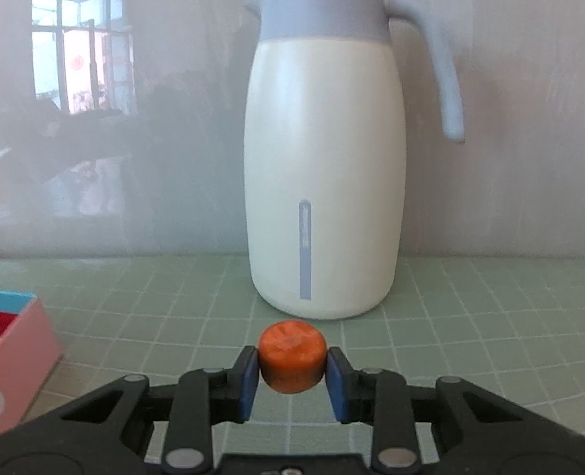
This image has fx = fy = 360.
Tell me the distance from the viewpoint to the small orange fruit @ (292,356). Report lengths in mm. 115
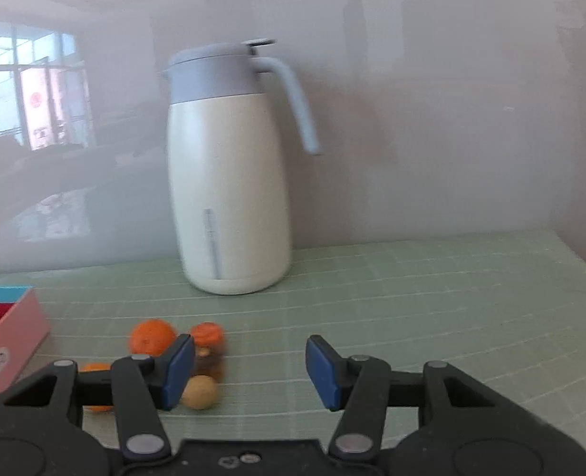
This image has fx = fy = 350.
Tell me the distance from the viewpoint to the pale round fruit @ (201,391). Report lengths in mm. 223
